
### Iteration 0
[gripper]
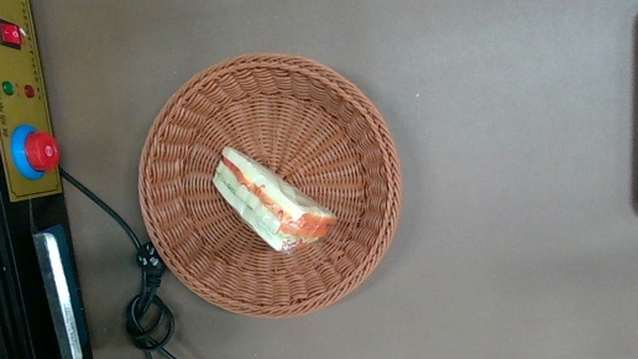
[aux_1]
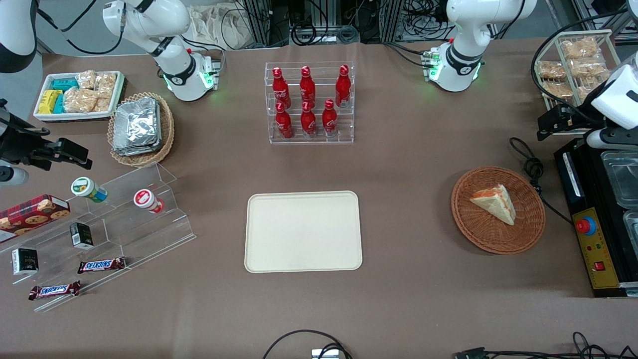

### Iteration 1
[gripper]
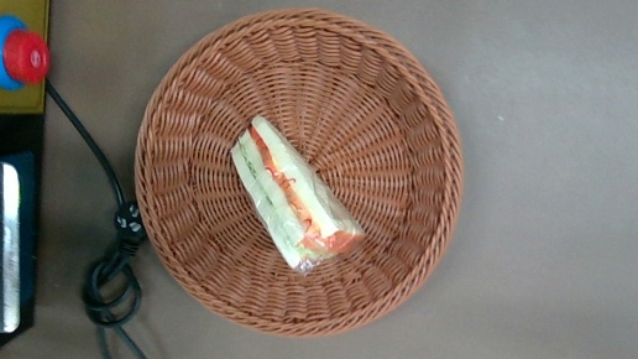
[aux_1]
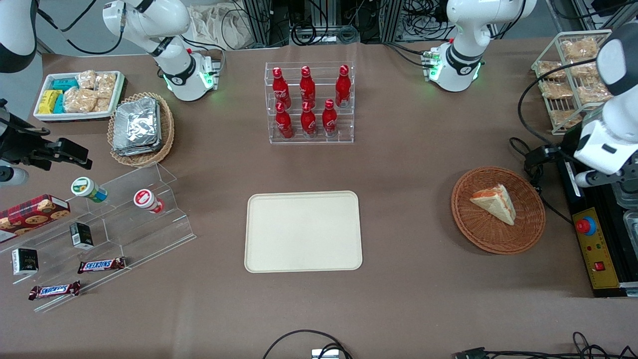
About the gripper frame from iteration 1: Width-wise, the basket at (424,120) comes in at twenty-nine centimetres.
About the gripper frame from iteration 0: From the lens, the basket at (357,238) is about fifty-seven centimetres away.
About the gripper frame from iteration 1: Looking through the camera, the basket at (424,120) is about forty-two centimetres away.
